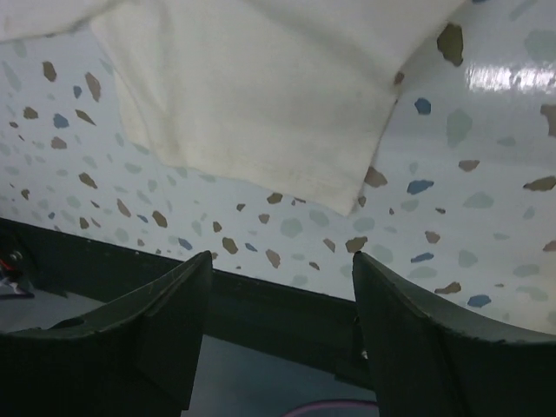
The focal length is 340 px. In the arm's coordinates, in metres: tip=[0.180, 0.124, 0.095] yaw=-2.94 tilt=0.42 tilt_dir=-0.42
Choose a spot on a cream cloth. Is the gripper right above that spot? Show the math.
Cream cloth: pixel (269, 93)
Where the gripper would land: (330, 162)
Error right in the picture ≈ -0.040 m
Error up in the picture ≈ 0.040 m
Picture right, in the arm's axes = (cos(yaw), sin(yaw)) = (cos(-2.94), sin(-2.94)) = (-0.980, -0.200)
Picture up, in the arm's axes = (-sin(yaw), cos(yaw)) = (0.200, -0.980)
Move = error right · picture right + error up · picture up = -0.040 · (-0.980, -0.200) + 0.040 · (0.200, -0.980) = (0.047, -0.031) m
Target = tip + move = (0.180, 0.124) + (0.047, -0.031) = (0.227, 0.093) m
Length of the move = √(0.047² + (-0.031)²) = 0.056 m
Lined up (within 0.02 m)? 0.056 ≥ 0.02, so no
